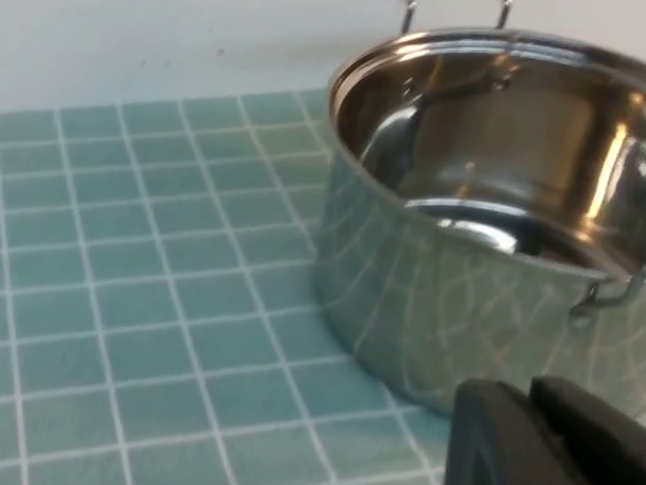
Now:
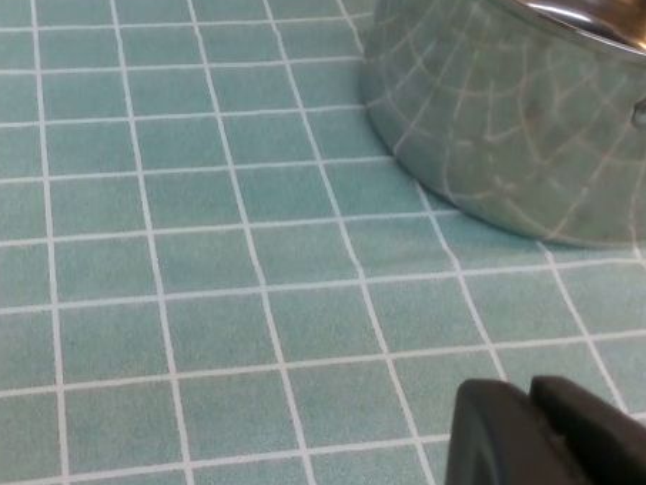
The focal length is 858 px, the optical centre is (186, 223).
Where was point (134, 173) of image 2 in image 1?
[105, 386]
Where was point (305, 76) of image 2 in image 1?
[264, 280]
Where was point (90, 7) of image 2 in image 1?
[57, 227]
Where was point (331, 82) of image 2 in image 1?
[289, 285]
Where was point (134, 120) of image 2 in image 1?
[103, 333]
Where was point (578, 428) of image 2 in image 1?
on the gripper
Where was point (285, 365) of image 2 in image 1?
out of view
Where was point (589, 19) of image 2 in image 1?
[524, 213]
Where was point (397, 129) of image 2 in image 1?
[354, 329]
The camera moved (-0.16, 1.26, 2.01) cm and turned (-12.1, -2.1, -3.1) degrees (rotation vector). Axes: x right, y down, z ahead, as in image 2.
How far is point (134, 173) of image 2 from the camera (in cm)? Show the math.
In image 1: (105, 386)
Lens distortion: small
Corrected for the turn = (105, 386) rotated by (12.1, 2.1, 3.1) degrees = (134, 199)
Disparity in y = 199 - 173 = 26 px
Pixels from centre = 199 - 223 = -24 px
Depth = (focal length * move down - pixels from centre * move ahead) / disparity = (858 * 1.26 - (-24) * 2.01) / 26 = (1081.08 - (-48.24)) / 26 = 1129.32 / 26 = 43.4 cm
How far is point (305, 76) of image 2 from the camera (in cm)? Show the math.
In image 1: (264, 280)
Lens distortion: small
Corrected for the turn = (264, 280) rotated by (12.1, 2.1, 3.1) degrees = (298, 103)
Disparity in y = 103 - 76 = 27 px
Pixels from centre = 103 - 223 = -120 px
Depth = (focal length * move down - pixels from centre * move ahead) / disparity = (858 * 1.26 - (-120) * 2.01) / 27 = (1081.08 - (-241.2)) / 27 = 1322.28 / 27 = 49.0 cm
